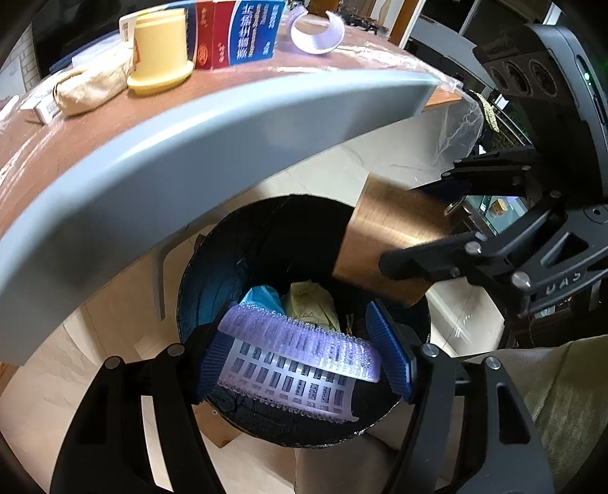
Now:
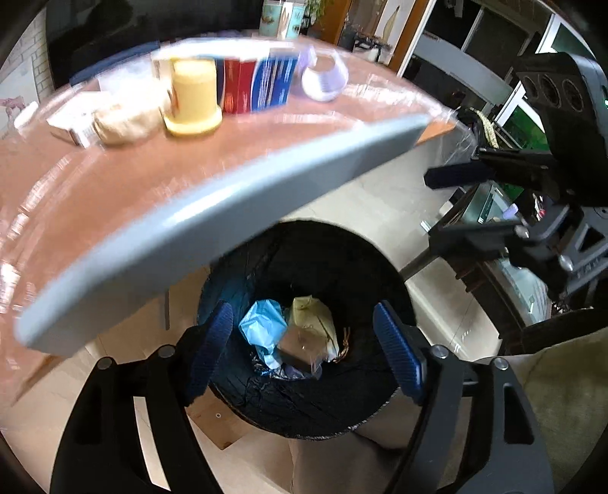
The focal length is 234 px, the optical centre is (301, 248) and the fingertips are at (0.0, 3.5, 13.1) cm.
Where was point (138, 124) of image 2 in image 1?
[97, 86]
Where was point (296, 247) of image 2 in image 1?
[292, 226]
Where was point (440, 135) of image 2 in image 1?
[446, 106]
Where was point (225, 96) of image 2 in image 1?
[198, 48]
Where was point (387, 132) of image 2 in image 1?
[392, 79]
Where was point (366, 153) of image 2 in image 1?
[367, 98]
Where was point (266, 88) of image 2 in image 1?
[247, 36]
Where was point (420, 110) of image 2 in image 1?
[426, 72]
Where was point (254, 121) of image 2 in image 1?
[233, 72]
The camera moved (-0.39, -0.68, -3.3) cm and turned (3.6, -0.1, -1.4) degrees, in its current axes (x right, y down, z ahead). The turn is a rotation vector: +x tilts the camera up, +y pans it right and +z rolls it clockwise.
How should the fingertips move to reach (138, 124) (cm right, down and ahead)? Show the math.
Match in image 1: (97, 86)
Lens distortion: too large to triangulate
Estimated depth ≈ 9.9 cm
Right of the camera ≈ -9.7 cm
Down from the camera ≈ -7.4 cm
Offset = (right, down, depth) - fingertips = (-9.7, -7.4, 9.9) - (0.0, 3.5, 13.1) = (-9.7, -10.9, -3.2) cm
Would the fingertips close on that exact spot? no
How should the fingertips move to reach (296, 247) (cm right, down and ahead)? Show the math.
Match in image 1: (292, 226)
Lens distortion: small
Corrected for the turn = (292, 226) rotated by (-3.6, 0.1, 1.4) degrees = (293, 241)
Shift in y = 241 - 247 = -6 px, too small to triangulate
Estimated depth ≈ 29.5 cm
Right of the camera = (x - centre x) * depth / focal length = (296 - 301) * 29.5 / 234 = -0.6 cm
Down from the camera = (y - centre y) * depth / focal length = (247 - 248) * 29.5 / 234 = -0.1 cm
Offset = (right, down, depth) - fingertips = (-0.6, -0.1, 29.5) - (0.0, 3.5, 13.1) = (-0.6, -3.6, 16.4) cm
Would the fingertips close on that exact spot? no
